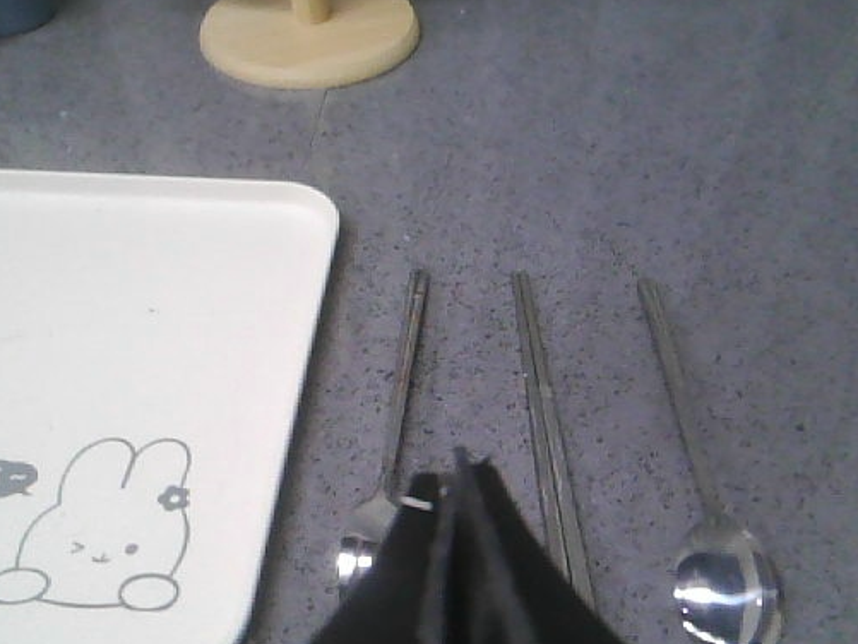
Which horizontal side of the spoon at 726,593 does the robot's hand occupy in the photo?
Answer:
left
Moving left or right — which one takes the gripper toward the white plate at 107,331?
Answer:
left
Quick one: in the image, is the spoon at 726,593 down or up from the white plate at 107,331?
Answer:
down
